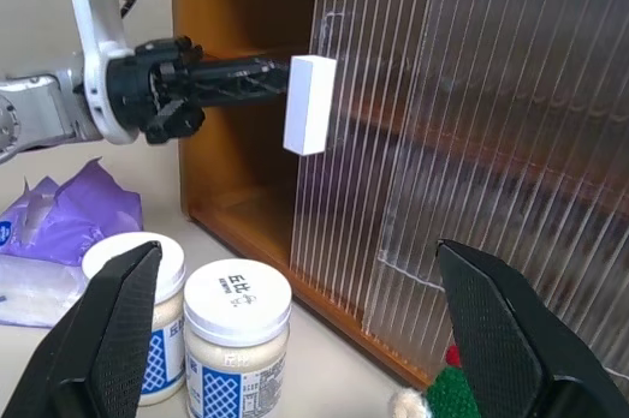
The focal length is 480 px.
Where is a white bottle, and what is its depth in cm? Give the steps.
Location: (236, 297)
Edge pixels: (186, 350), (285, 353)
Span in pixels = sqrt((285 - 186)^2 + (353 - 350)^2) = 99 px
True span ≈ 4.9 cm
Depth = focal length * true span / span in pixels = 480 * 4.9 / 99 = 23.8 cm
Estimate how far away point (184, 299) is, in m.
0.232
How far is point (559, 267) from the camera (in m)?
0.206
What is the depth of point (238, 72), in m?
0.277
